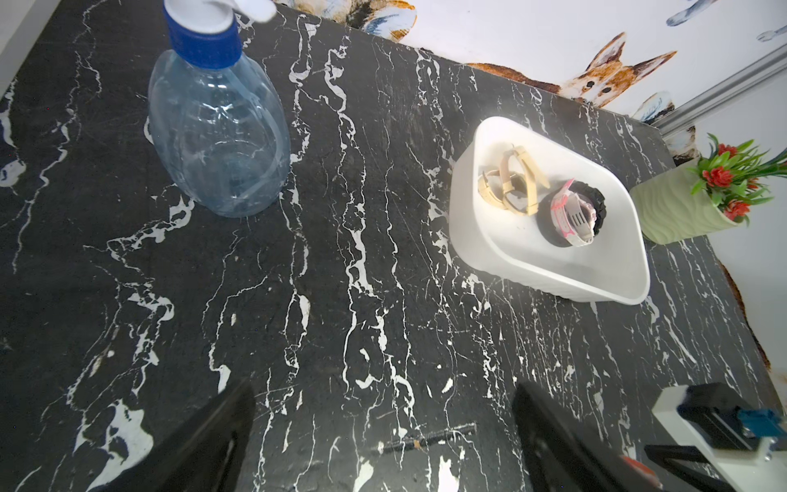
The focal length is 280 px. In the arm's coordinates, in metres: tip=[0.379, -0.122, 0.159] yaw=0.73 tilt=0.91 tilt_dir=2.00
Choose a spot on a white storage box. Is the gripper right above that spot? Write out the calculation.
White storage box: at (594, 263)
Spot straight below the gripper: (321, 374)
Offset right in the image ≈ 0.341 m
Offset up in the image ≈ 0.117 m
Image right, in the arm's axes = (cos(yaw), sin(yaw)) = (cos(0.73), sin(0.73)) = (0.745, 0.667)
Image up, in the arm's axes = (-sin(yaw), cos(yaw)) = (-0.667, 0.745)
Move = offset right * image right + offset up * image up = 0.341 * (0.745, 0.667) + 0.117 * (-0.667, 0.745) = (0.176, 0.315) m
New position = tip + move = (0.379, -0.122) + (0.176, 0.315) = (0.555, 0.193) m
Distance to move = sqrt(0.176^2 + 0.315^2) = 0.361 m
Lined up (within 0.02 m)? 0.361 >= 0.02, so no
